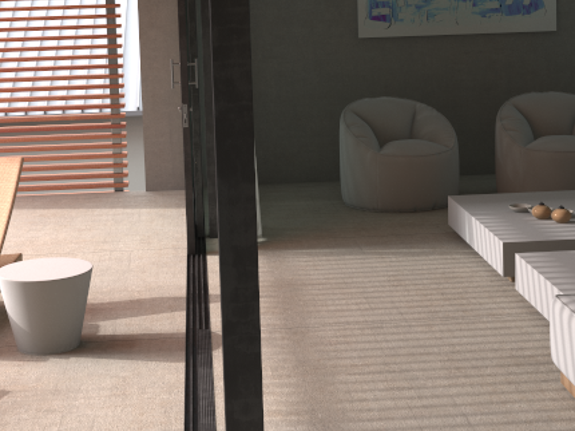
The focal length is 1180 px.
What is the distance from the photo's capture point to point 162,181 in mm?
10142

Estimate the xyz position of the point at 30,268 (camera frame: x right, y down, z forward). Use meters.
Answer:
(-1.29, 0.26, 5.95)

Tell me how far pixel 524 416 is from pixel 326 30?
5.70 meters

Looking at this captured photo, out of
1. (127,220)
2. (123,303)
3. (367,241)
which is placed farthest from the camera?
(127,220)

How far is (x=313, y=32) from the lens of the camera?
9.99 metres

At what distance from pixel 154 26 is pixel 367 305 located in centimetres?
428

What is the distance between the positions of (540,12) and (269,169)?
270 centimetres

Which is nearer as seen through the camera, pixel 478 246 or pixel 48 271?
pixel 48 271

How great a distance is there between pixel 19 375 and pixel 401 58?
5.46m

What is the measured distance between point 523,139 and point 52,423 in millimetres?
5088

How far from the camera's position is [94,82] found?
13314mm

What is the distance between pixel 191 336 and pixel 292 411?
1.16 m

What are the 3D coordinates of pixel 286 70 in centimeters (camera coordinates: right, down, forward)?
(-1, -124, 1004)

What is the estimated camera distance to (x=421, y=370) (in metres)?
5.44

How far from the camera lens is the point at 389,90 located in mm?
10147

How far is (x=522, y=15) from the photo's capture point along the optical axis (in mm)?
10079

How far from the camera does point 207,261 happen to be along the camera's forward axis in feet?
24.8

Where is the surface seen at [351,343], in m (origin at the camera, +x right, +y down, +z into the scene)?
(0.31, 0.61, 5.84)

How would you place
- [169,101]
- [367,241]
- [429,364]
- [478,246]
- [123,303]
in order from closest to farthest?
[429,364] < [123,303] < [478,246] < [367,241] < [169,101]

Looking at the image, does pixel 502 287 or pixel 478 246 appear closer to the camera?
pixel 502 287

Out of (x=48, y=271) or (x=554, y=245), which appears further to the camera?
(x=554, y=245)

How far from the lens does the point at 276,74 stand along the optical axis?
10036mm

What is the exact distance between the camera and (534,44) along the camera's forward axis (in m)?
10.2
